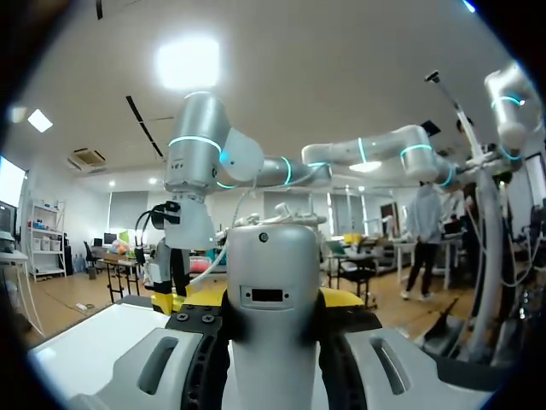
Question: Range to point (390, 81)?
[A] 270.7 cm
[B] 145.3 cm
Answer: B

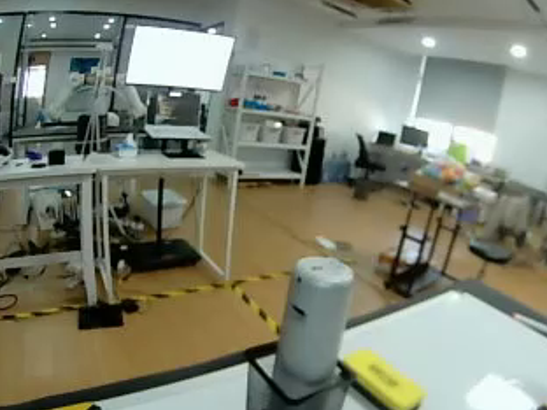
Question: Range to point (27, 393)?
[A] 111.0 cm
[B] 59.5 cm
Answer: A

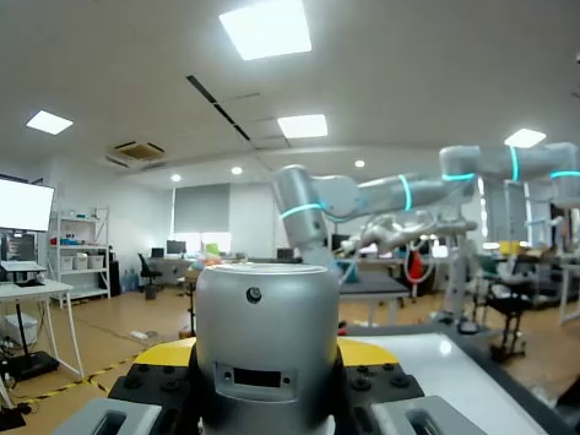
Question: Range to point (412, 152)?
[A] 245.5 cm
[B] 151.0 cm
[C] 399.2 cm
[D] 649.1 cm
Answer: C

